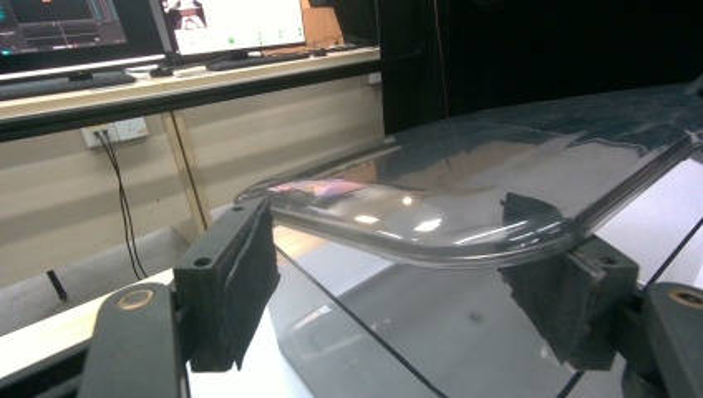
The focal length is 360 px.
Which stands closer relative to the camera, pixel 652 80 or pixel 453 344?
pixel 453 344

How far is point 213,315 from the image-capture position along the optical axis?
0.071m

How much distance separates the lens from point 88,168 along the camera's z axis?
1.098m

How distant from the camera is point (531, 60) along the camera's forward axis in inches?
49.24

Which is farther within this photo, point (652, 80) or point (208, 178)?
point (208, 178)

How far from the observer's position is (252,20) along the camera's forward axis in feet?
5.119

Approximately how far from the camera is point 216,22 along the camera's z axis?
1.485 m

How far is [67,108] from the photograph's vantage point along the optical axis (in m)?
0.758

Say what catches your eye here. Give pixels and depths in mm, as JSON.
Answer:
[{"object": "monitor", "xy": [231, 25], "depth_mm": 1520}]

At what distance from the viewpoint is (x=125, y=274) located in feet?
4.863

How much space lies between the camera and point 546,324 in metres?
0.082

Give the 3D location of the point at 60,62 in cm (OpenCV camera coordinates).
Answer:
(-102.9, -48.4, 125.9)

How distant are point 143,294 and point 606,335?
0.294ft

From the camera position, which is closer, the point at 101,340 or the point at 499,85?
the point at 101,340

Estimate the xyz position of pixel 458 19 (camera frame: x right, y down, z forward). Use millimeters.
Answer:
(382, -651, 1291)

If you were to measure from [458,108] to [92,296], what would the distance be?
63.45 inches

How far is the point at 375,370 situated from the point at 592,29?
1.283m

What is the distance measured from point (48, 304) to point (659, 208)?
1805 millimetres
